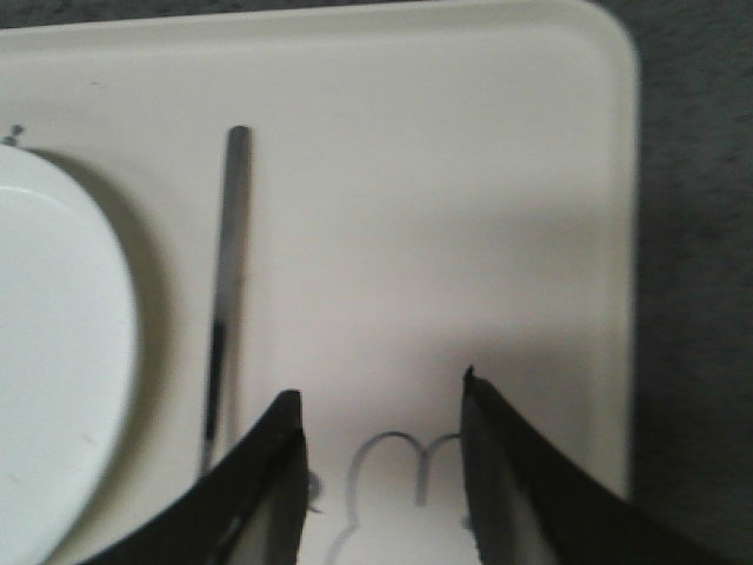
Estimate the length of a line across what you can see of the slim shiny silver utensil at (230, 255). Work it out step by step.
Physical size ≈ 12.9 cm
Opposite edges: (212, 459), (242, 126)
Apparent size = sqrt((242 - 212)^2 + (459 - 126)^2) = 334 px
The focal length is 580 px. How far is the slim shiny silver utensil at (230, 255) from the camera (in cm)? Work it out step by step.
Distance from the camera = focal length * physical size / apparent size = 580 * 12.9 / 334 = 22.4 cm
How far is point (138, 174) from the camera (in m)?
0.240
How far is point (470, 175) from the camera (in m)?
0.218
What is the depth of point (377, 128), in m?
0.228
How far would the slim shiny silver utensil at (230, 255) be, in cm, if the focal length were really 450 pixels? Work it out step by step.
Distance from the camera = focal length * physical size / apparent size = 450 * 12.9 / 334 = 17.4 cm
